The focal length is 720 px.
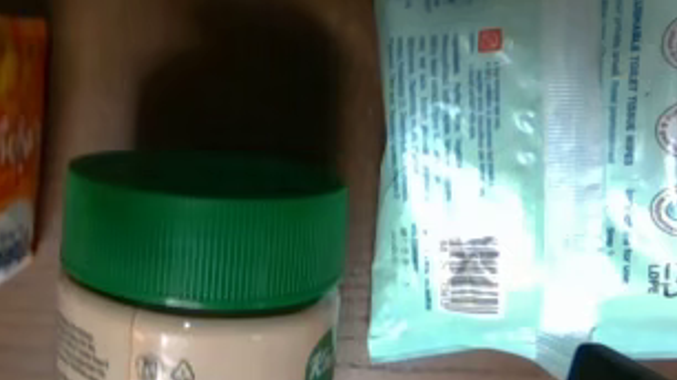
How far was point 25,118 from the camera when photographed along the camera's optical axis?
0.18 meters

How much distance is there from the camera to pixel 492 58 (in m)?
0.17

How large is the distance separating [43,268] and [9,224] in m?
0.03

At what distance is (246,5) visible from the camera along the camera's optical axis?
0.19m

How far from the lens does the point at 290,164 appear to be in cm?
18.8

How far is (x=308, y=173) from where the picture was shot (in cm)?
17.8

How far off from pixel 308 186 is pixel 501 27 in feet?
0.18

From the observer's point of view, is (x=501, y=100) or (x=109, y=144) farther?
(x=109, y=144)

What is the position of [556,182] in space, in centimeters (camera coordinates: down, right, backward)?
(-0.2, 4.8, -17.8)

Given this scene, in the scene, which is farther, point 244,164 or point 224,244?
point 244,164

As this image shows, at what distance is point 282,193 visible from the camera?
0.15 meters

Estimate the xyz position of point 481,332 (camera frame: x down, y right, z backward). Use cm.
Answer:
(3.6, 3.5, -19.7)

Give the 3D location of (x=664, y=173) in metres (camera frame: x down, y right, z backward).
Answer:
(-0.004, 0.070, -0.176)

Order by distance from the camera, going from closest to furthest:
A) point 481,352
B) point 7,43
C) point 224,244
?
point 224,244, point 7,43, point 481,352

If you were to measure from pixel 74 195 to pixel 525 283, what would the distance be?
11.0 cm

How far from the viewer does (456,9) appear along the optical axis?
6.61 inches

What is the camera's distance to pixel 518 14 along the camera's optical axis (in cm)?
16.8

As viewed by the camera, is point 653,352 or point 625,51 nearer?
point 625,51

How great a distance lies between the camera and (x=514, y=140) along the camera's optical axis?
0.18m

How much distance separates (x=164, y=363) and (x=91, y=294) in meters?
0.02

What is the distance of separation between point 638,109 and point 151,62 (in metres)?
0.12

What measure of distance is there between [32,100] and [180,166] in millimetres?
50

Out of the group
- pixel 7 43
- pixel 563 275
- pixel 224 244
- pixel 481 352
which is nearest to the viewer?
pixel 224 244
